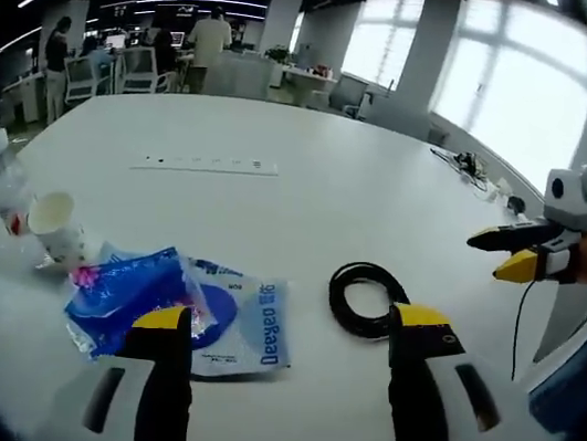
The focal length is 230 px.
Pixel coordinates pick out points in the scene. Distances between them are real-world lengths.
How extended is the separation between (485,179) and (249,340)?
1.618m

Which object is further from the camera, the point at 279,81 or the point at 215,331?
the point at 279,81

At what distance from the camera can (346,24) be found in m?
3.280

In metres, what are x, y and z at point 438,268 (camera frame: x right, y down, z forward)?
(0.265, 0.091, 0.363)

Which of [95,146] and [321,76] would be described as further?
[321,76]

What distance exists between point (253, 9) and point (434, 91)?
486.8 cm

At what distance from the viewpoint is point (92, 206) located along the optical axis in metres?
0.263

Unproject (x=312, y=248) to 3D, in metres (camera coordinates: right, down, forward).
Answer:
(0.027, 0.039, 0.330)

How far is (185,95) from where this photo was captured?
2.528 feet

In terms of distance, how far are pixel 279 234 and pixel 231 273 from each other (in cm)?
10.4

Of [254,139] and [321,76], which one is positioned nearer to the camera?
[254,139]

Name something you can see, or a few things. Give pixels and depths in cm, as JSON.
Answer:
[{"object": "white pouch", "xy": [245, 325], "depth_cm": 20.7}]

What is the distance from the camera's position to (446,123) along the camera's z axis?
1922mm

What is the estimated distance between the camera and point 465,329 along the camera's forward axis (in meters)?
0.263

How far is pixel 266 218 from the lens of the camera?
1.158ft

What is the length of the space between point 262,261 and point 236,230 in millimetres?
62

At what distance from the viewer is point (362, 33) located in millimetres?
2967

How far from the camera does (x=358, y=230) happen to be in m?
0.387
